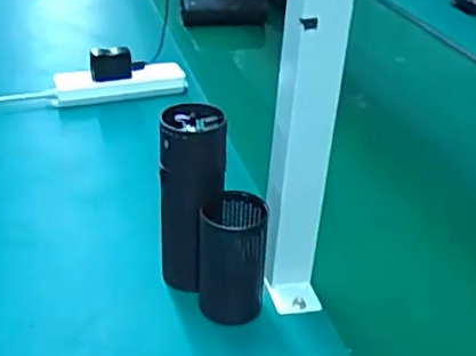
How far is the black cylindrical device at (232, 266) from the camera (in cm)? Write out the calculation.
Opposite edges: (235, 190), (227, 326)
True size ≈ 11.5 cm
Apparent size = √((235 − 227)² + (326 − 190)²) = 136 px
Focal length ≈ 660 px
Distance = focal length × true size ÷ apparent size = 660 × 11.5 ÷ 136 = 55.8 cm
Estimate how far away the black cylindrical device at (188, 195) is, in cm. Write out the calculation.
Opposite edges: (193, 103), (193, 293)
True size ≈ 16.5 cm
Apparent size = 293 − 103 = 190 px
Distance = focal length × true size ÷ apparent size = 660 × 16.5 ÷ 190 = 57.3 cm
